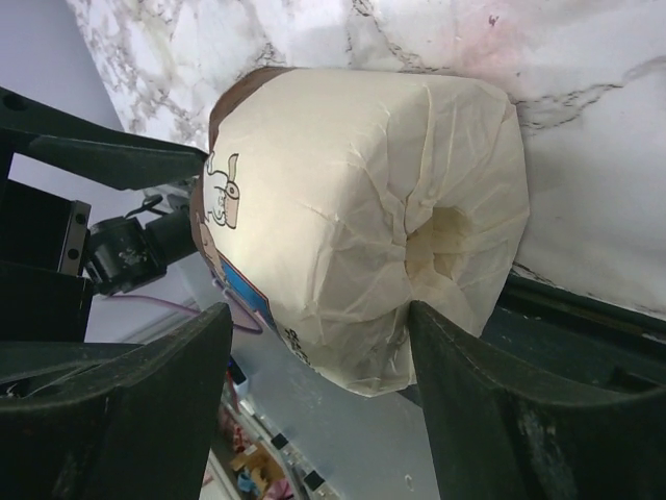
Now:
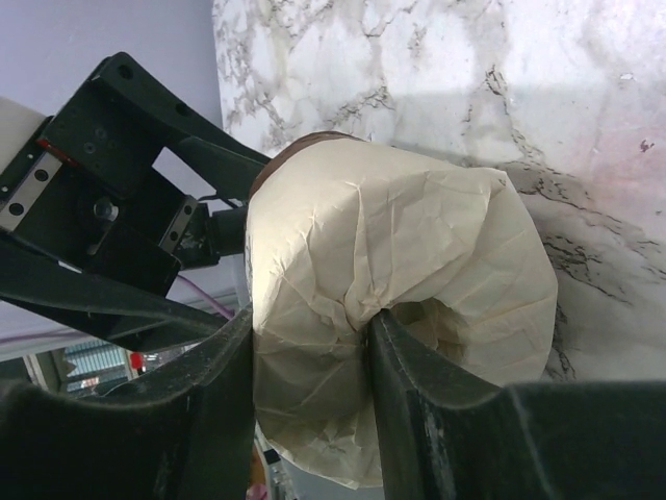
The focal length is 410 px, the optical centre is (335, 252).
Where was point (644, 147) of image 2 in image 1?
[492, 21]
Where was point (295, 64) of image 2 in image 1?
[179, 50]
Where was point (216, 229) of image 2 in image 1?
[154, 240]
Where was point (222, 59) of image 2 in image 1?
[104, 70]
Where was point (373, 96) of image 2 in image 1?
[261, 56]
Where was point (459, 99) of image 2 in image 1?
[337, 31]
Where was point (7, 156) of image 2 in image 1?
out of view
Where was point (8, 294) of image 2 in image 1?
moved
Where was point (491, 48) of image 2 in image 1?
out of view
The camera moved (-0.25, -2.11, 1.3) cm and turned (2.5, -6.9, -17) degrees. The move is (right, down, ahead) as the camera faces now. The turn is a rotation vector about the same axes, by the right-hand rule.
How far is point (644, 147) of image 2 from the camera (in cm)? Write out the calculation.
Same point in image 1: (492, 21)
Lens distortion: small
With the camera's turn undone = (492, 21) rotated by (-2.5, 6.9, 17) degrees = (609, 95)
Disparity in y = 95 - 147 = -52 px
Pixels from centre = 95 - 252 = -157 px
Depth = (focal length * move down - pixels from centre * move ahead) / disparity = (410 * (-2.11) - (-157) * 1.3) / (-52) = (-865.1 - (-204.1)) / (-52) = -661 / (-52) = 12.7 cm
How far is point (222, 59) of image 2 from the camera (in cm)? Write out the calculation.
Same point in image 1: (104, 70)
Lens distortion: small
With the camera's turn undone = (104, 70) rotated by (-2.5, 6.9, 17) degrees = (223, 51)
Disparity in y = 51 - 59 = -8 px, too small to triangulate
Depth ~ 63.7 cm
